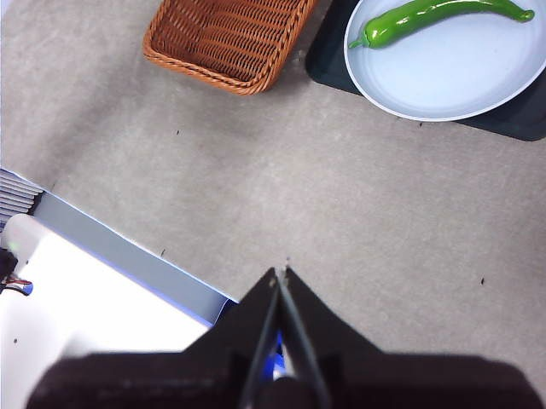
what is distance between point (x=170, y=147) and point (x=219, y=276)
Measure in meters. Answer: 0.187 m
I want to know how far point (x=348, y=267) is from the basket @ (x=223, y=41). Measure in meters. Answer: 0.329 m
